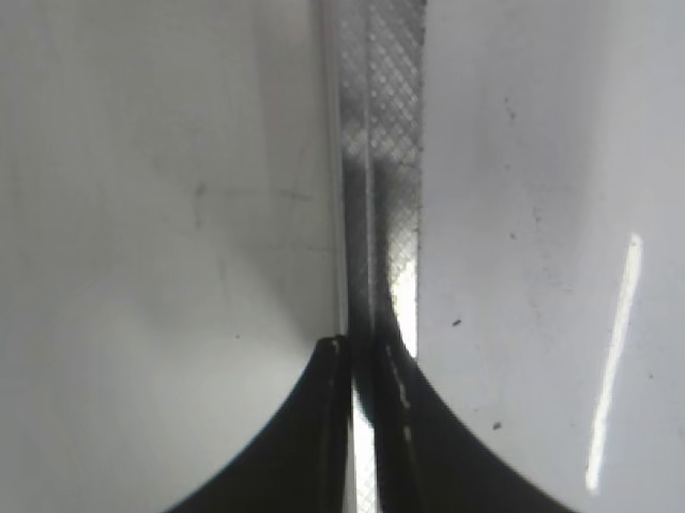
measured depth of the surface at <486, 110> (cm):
9.6
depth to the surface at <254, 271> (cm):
11.2
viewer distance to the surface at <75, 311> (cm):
11.0
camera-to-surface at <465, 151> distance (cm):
9.8
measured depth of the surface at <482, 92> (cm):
9.5
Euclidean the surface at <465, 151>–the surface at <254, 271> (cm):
5.0
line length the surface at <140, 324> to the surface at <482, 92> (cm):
8.4
